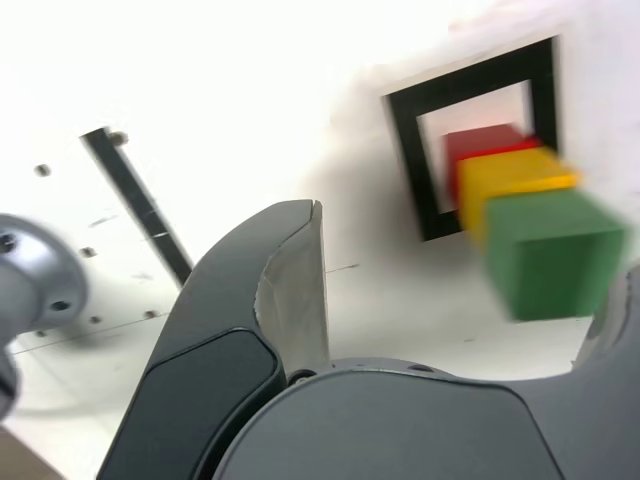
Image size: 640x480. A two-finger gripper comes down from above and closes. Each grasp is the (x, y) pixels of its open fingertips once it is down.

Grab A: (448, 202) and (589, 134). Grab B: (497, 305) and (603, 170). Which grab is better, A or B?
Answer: B

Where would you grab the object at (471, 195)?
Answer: [[451, 288], [628, 179]]

